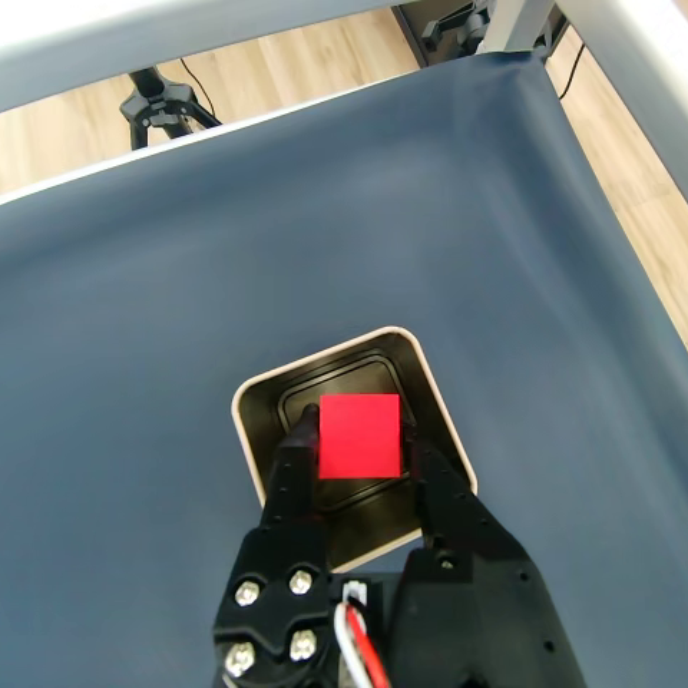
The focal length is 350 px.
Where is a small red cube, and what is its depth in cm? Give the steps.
Position in the image: (359, 423)
Endpoints: (359, 394), (359, 478)
Apparent size = 478 - 394 = 84 px
Real size ~ 3.4 cm
Distance from the camera = focal length * real size / apparent size = 350 * 3.4 / 84 = 14.2 cm
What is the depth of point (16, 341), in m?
0.189
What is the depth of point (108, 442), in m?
0.187
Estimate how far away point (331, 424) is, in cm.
14.7
